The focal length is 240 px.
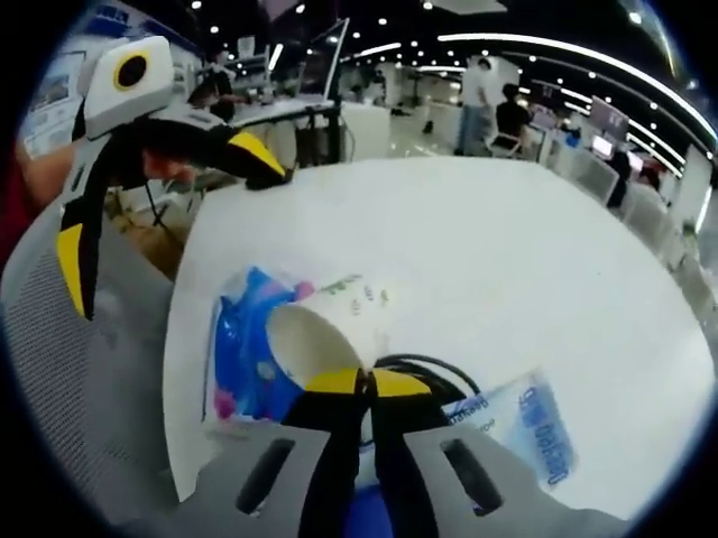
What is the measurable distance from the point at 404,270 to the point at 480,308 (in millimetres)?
93

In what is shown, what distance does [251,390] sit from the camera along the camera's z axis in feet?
0.453

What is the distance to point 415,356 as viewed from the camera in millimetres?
163

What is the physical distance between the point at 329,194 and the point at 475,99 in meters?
3.395

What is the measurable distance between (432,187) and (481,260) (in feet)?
0.716

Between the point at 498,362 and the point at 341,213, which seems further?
the point at 341,213

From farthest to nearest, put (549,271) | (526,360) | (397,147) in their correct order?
(397,147), (549,271), (526,360)

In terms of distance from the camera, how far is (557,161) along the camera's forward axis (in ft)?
8.624

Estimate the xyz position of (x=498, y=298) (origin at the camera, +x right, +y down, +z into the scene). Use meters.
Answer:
(0.148, 0.037, 0.230)

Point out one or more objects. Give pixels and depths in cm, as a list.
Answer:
- paper cup [325, 325]: 12.2 cm
- white tabletop [505, 269]: 26.6 cm

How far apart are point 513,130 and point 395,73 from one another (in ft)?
10.743

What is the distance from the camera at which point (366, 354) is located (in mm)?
120

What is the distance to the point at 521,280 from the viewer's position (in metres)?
0.251

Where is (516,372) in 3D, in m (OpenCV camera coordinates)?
(0.136, 0.097, 0.165)

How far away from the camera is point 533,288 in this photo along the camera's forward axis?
9.49 inches

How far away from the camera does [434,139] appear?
394.4 centimetres

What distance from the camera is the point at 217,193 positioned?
1.392 feet

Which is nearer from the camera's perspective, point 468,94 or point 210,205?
point 210,205
